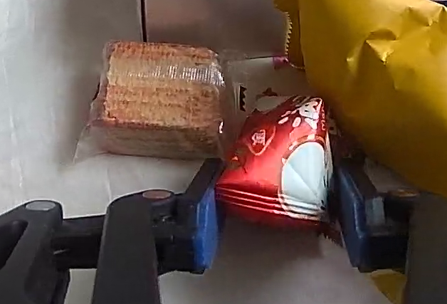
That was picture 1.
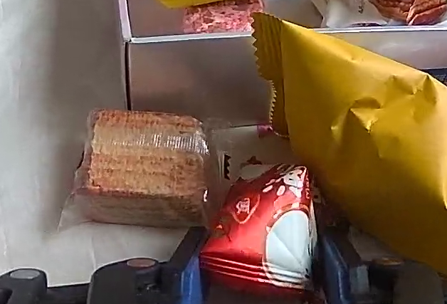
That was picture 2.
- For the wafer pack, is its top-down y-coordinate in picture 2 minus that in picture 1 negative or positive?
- Positive.
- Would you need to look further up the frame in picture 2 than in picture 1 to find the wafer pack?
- No.
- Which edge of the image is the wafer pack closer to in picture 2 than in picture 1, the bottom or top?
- Bottom.
